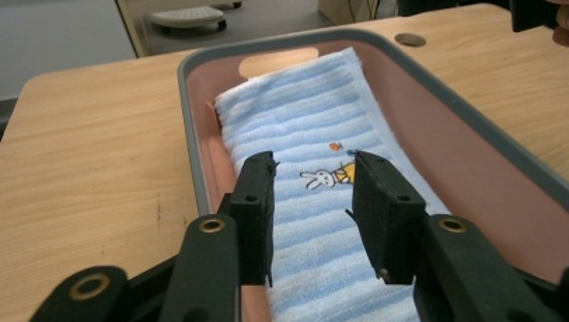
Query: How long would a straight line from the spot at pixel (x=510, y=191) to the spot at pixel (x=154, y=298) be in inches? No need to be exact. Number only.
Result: 8
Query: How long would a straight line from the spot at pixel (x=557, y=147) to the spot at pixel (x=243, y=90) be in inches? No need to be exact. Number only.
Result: 13
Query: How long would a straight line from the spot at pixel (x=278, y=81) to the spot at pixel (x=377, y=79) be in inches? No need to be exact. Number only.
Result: 4
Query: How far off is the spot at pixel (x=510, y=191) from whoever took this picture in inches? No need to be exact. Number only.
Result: 8
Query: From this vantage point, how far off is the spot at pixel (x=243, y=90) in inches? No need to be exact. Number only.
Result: 12
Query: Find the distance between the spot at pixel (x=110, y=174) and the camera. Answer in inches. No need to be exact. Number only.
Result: 11
